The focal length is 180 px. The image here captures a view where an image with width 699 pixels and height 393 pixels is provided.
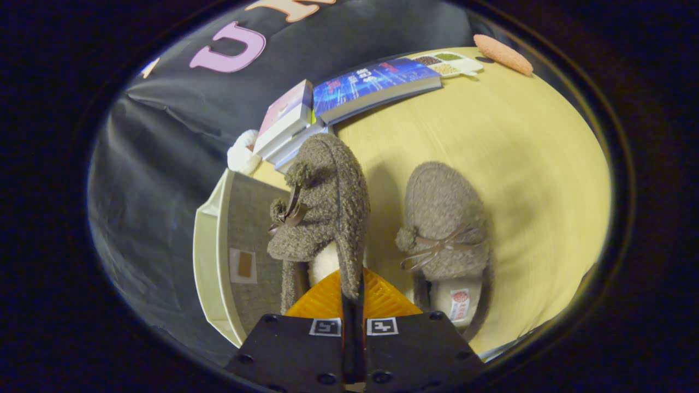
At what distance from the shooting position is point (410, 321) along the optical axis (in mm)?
62

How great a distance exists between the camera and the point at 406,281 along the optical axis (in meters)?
0.203

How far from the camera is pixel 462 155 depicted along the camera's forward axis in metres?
0.205

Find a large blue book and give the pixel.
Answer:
(377, 84)

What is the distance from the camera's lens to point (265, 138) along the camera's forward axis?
0.329m

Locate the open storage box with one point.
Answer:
[210,256]

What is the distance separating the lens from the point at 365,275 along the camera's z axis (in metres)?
0.124

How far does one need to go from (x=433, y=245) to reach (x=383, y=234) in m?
0.111

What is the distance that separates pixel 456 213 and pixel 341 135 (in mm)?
295

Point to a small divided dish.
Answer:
(450, 63)

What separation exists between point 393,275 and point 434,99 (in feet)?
1.122

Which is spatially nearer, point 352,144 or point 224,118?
point 352,144

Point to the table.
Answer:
[535, 164]

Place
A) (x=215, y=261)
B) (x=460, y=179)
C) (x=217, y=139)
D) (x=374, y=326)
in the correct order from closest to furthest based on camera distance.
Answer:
(x=374, y=326)
(x=460, y=179)
(x=215, y=261)
(x=217, y=139)

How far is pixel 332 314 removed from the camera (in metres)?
0.078

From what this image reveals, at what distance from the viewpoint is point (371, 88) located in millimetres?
268

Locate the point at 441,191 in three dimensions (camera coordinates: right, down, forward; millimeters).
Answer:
(80, -12, 150)

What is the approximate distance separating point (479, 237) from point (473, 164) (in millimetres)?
132

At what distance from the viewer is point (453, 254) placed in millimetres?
120

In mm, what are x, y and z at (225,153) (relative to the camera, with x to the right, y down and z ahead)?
(-663, -299, 711)

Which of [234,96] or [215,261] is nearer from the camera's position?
[215,261]

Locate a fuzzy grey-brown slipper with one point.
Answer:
(328, 202)
